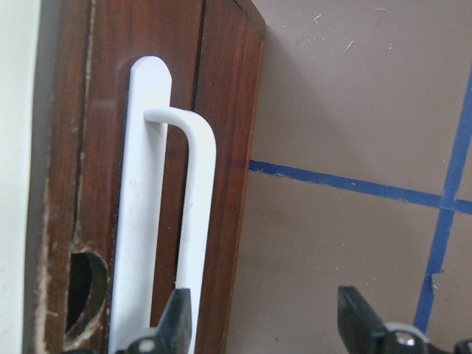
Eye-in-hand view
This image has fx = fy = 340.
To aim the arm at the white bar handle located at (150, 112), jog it 5.0 cm left and 8.8 cm up.
